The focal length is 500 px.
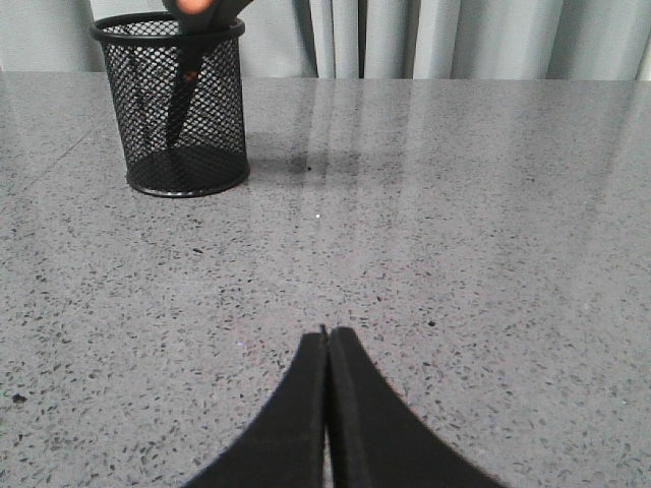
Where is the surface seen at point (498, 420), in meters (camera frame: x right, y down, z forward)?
(0.060, 0.066, 0.176)

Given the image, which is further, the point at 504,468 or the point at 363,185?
the point at 363,185

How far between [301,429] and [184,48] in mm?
243

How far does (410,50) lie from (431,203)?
34.3 cm

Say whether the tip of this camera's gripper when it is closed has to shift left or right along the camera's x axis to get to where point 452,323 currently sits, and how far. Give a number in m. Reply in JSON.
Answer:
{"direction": "right", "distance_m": 0.053}

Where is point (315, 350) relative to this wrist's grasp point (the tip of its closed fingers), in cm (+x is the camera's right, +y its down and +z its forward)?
(-0.3, -0.8, -1.6)

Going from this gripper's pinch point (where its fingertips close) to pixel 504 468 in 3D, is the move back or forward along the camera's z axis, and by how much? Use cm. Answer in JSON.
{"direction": "forward", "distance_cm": 4.4}

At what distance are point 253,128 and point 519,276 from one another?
26.6 centimetres

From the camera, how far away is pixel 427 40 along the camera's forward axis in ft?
1.877

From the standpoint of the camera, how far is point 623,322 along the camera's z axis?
22.2 centimetres

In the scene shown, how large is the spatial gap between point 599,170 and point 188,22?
292 mm

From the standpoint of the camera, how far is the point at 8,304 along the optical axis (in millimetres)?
225

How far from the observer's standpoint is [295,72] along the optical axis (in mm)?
614

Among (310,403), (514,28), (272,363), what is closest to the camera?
(310,403)

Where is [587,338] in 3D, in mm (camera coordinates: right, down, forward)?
(109, 44, 213)

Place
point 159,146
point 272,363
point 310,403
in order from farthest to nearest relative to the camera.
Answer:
1. point 159,146
2. point 272,363
3. point 310,403

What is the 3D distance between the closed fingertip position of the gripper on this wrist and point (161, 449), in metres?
0.082

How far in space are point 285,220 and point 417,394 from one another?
14.1 cm

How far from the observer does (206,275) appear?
246 mm

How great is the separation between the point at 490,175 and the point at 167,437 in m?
0.272

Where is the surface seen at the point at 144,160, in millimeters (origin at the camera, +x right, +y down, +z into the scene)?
(-113, -45, 306)

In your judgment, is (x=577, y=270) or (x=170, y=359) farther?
(x=577, y=270)

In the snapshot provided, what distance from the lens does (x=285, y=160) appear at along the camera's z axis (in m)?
0.372

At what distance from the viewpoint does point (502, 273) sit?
0.251 metres

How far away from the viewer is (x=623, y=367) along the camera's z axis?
0.651ft

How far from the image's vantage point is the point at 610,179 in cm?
34.9

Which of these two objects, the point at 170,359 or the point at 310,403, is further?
the point at 170,359
